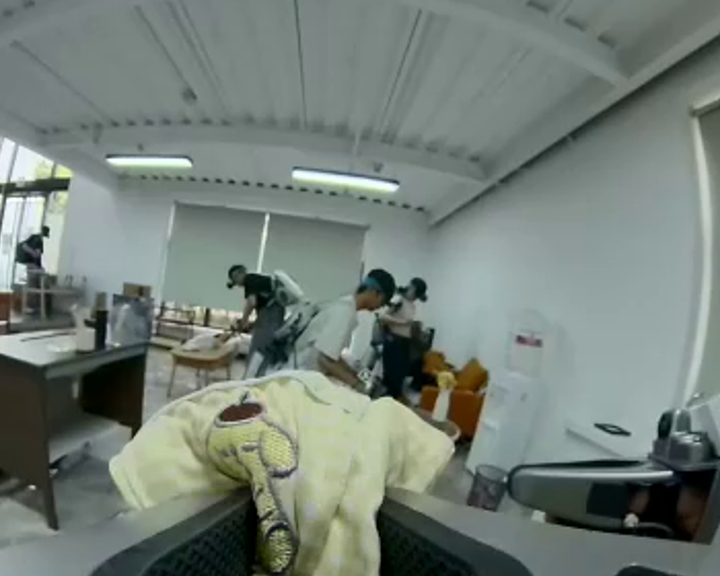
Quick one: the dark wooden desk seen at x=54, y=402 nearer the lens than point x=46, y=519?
No.
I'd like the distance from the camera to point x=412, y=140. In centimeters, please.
Approx. 309.9 cm.
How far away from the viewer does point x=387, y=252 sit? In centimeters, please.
Approx. 487.5 cm.
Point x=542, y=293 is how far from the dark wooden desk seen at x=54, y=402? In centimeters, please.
Approx. 333.9 cm.
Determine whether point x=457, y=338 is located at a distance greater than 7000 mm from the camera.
No.
